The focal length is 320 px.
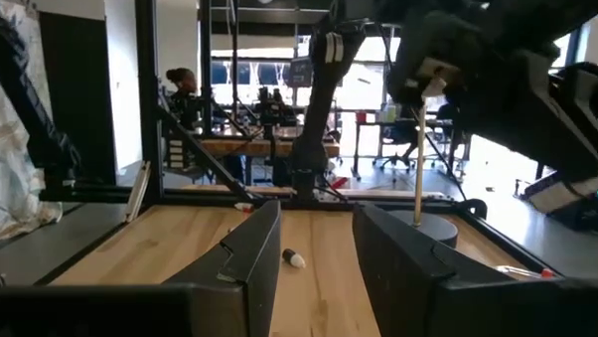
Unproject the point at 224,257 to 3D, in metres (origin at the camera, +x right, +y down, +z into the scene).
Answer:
(-0.016, 0.019, 0.068)

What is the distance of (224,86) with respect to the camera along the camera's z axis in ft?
14.189

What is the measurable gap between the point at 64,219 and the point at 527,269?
11.771ft

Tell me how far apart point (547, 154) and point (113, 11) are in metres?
4.099

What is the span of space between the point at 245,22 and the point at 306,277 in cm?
513.1

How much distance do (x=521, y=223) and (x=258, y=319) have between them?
3.759 metres

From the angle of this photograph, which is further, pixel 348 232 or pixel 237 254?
pixel 348 232

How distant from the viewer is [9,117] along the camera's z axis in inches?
107.49

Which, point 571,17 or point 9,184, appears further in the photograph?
point 9,184

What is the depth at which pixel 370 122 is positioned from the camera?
4779 mm

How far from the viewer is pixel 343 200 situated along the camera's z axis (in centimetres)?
80.2

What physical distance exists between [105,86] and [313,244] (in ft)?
11.542

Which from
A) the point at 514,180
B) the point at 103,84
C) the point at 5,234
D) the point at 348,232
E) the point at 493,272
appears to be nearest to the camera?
the point at 493,272

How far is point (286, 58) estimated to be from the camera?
4976 mm

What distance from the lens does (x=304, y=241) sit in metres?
0.611

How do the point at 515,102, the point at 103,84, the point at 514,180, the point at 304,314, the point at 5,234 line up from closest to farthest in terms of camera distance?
the point at 515,102
the point at 304,314
the point at 5,234
the point at 103,84
the point at 514,180

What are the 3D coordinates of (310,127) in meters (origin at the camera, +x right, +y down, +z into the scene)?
(0.024, -0.086, 0.681)

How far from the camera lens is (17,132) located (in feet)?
9.204

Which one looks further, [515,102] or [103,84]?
[103,84]

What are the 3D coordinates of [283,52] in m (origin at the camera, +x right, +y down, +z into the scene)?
(-0.242, -1.806, 4.986)

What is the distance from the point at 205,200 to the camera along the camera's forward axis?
78.5 centimetres

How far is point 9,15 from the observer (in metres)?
2.698

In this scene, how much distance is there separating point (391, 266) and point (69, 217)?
3745 millimetres
